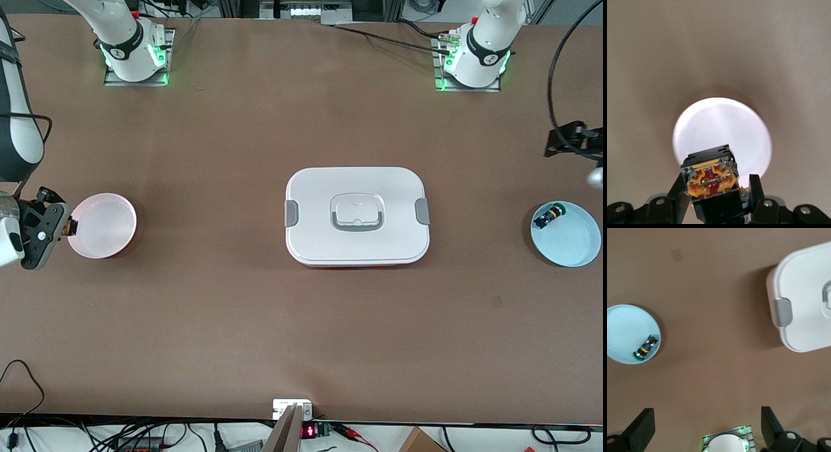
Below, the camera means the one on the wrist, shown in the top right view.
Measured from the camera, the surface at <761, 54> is 347 millimetres away.
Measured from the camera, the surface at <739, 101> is 375 millimetres away.
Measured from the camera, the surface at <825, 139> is 351 millimetres away.
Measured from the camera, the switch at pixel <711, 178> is 134 millimetres away.
